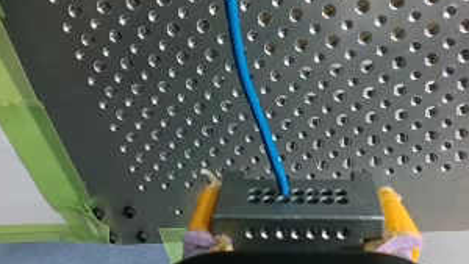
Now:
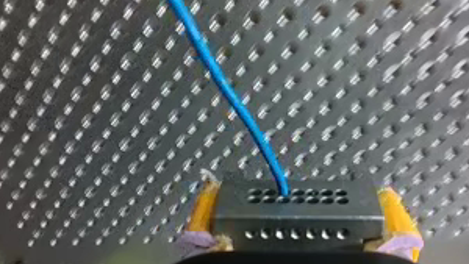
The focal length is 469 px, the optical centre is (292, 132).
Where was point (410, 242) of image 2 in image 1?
on the gripper
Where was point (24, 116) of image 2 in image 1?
[145, 50]
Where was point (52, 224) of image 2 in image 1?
[165, 165]
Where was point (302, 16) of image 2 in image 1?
out of view
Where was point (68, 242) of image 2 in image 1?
[179, 184]
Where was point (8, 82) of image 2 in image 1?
[132, 13]
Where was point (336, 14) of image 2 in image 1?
out of view
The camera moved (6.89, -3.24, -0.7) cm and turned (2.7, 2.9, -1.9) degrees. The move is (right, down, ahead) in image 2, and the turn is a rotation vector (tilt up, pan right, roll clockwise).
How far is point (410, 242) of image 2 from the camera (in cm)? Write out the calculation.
In image 1: it moves with the camera, so can't triangulate
Depth by eye ≈ 12.0 cm
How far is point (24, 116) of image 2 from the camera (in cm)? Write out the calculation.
In image 1: (145, 50)
Lens distortion: small
With the camera's turn undone = (145, 50) rotated by (-2.7, -2.9, 1.9) degrees = (122, 66)
Parallax in x = 122 - 24 = 98 px
Pixels from centre = 122 - 292 = -170 px
Depth = (focal length * move right - pixels from centre * move ahead) / parallax = (469 * 6.89 - (-170) * (-0.7)) / 98 = (3231.41 - 119) / 98 = 3112.41 / 98 = 31.8 cm
